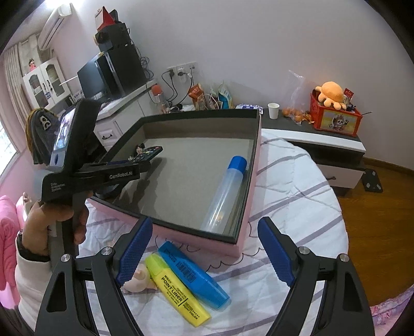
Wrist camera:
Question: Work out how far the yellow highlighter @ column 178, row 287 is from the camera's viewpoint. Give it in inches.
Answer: 5.4 in

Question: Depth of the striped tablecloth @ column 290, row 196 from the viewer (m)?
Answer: 0.192 m

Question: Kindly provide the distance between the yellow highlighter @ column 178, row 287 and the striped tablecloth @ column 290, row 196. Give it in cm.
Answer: 17.8 cm

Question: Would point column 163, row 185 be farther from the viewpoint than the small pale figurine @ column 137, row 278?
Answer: yes

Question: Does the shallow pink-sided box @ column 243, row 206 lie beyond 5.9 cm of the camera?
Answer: yes

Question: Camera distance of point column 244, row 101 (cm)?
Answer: 100.7 cm

